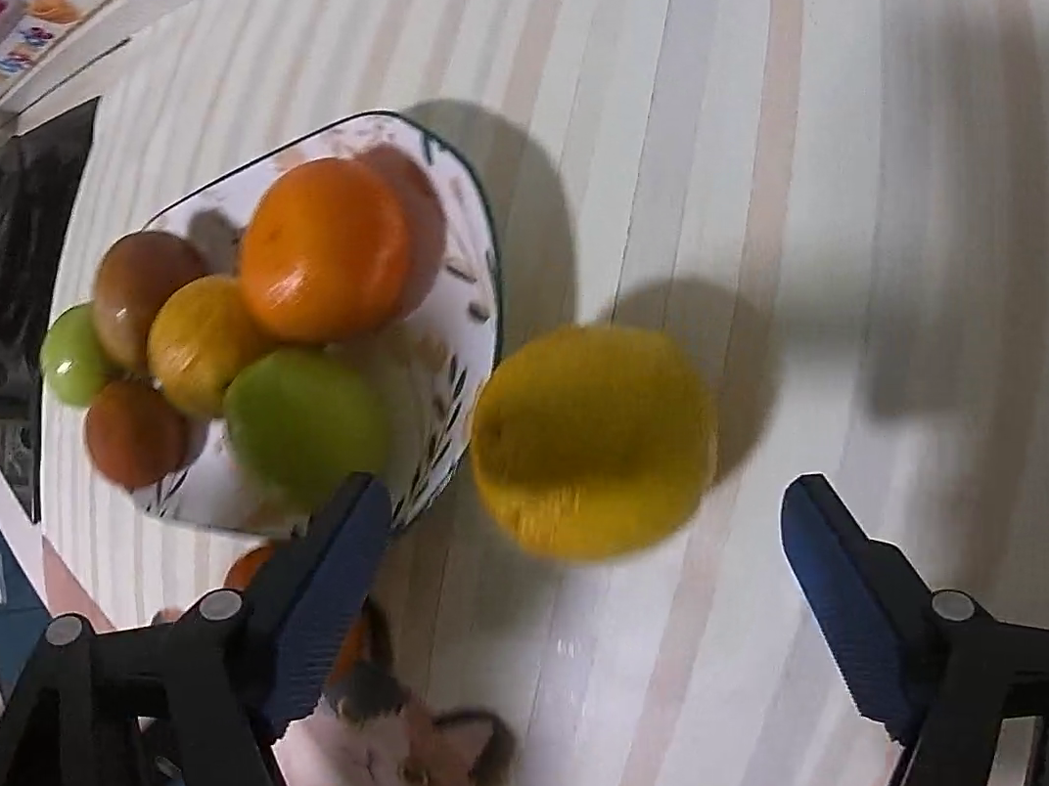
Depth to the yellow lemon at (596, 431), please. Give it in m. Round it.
0.13m
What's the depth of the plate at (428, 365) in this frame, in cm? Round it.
21cm
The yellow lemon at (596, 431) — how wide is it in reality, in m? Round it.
0.06m
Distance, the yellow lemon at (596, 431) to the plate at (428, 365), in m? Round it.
0.09m
